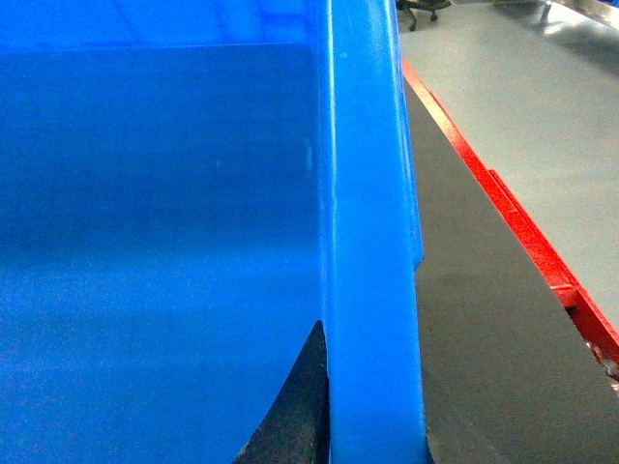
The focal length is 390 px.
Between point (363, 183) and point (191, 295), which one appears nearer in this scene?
point (363, 183)

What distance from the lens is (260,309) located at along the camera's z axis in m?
0.224

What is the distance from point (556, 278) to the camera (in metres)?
0.474

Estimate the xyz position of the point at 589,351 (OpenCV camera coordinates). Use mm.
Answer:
(271, 111, 380)

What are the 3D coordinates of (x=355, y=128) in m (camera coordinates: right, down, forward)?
(0.008, -0.022, 0.077)

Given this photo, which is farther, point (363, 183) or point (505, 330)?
point (505, 330)

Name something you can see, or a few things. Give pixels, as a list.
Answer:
- red frame bar (503, 203)

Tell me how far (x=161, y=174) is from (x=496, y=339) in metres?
0.343

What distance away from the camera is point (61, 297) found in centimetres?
23.1

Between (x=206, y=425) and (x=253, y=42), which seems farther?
(x=253, y=42)

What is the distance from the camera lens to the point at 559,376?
0.361m

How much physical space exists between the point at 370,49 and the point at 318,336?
6.3cm

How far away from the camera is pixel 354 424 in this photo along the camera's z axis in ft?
0.208

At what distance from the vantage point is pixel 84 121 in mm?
265

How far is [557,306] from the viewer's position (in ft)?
1.364

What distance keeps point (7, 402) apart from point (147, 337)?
83 mm

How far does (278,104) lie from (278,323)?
0.489 ft

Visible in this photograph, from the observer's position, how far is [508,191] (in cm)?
68.2
